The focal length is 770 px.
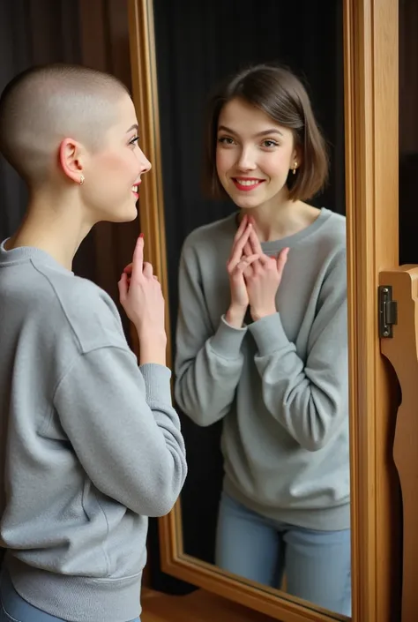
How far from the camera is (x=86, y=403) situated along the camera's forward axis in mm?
950

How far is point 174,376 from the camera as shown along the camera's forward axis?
5.89 feet

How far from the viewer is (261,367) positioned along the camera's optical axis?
155 centimetres

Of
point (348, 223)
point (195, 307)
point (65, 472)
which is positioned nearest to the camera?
point (65, 472)

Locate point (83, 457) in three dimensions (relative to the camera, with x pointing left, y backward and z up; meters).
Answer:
(0.16, -0.98, -0.19)

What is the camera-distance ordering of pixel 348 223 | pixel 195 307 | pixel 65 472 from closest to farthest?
pixel 65 472 → pixel 348 223 → pixel 195 307

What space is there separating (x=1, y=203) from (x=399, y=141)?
0.93 m

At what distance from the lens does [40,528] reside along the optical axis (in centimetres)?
102

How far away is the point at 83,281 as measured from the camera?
0.99 m

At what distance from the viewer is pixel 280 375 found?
154cm

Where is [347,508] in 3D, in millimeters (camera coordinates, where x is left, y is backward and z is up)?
(-276, -1525, -392)

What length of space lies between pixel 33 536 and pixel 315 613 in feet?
2.64

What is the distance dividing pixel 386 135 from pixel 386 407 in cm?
51

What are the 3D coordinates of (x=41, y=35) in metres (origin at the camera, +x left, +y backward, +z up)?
(0.40, -1.83, 0.66)

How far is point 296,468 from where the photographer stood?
1.59 meters

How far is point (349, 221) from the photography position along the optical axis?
4.61ft

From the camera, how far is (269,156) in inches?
59.0

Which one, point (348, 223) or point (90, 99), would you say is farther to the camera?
point (348, 223)

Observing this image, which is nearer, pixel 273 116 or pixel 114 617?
pixel 114 617

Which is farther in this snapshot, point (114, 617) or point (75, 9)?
point (75, 9)

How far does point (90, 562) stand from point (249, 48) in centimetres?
104

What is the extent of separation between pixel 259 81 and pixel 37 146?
0.63 m

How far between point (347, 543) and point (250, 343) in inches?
17.6
